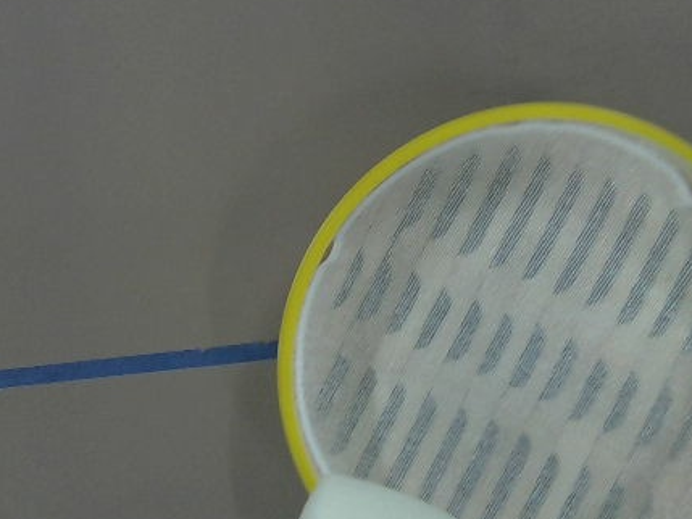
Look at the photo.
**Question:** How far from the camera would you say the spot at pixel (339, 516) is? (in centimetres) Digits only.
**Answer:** 16.2

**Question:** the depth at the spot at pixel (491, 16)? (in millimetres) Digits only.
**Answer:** 385

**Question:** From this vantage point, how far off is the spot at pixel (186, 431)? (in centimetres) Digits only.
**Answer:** 39.3

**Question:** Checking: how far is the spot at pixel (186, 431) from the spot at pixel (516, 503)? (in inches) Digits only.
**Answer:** 6.8

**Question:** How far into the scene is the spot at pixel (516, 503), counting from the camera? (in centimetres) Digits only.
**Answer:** 35.9

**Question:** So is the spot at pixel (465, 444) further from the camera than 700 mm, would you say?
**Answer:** No.

